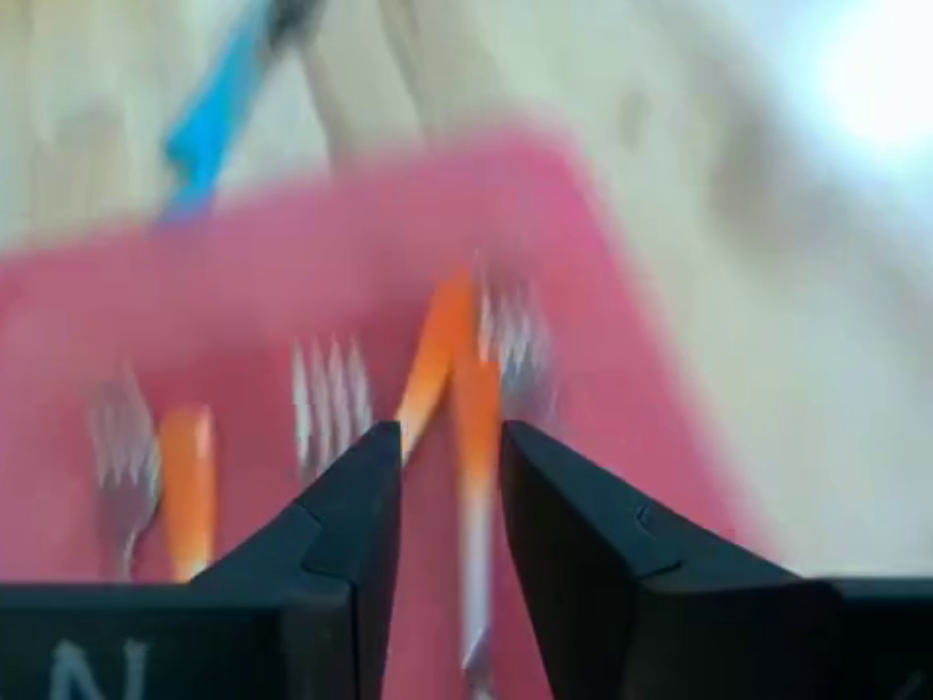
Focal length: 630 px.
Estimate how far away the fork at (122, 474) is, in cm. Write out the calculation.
Actual span ≈ 2.3 cm
Endpoints: (96, 478), (158, 470)
Span in the image = √((158 − 96)² + (478 − 470)²) = 63 px
Depth = focal length × actual span ÷ span in the image = 630 × 2.3 ÷ 63 = 23.0 cm
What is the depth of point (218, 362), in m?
0.231
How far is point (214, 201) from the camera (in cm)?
26.7
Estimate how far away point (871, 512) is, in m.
0.183
